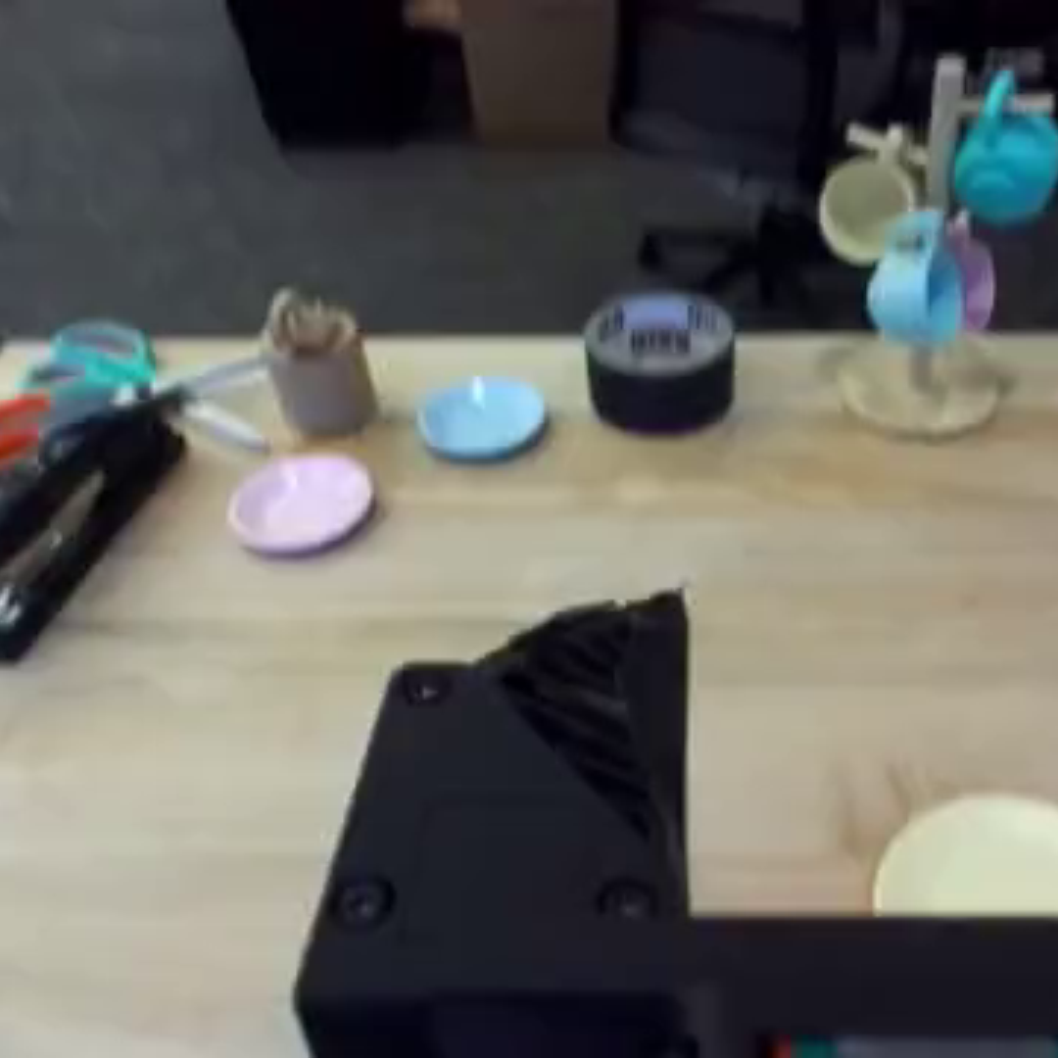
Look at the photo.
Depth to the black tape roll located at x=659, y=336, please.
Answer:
67.7 cm.
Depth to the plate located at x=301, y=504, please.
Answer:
61.6 cm.
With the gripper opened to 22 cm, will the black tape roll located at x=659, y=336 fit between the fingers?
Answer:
Yes.
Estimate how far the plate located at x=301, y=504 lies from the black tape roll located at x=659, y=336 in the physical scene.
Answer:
23.9 cm.
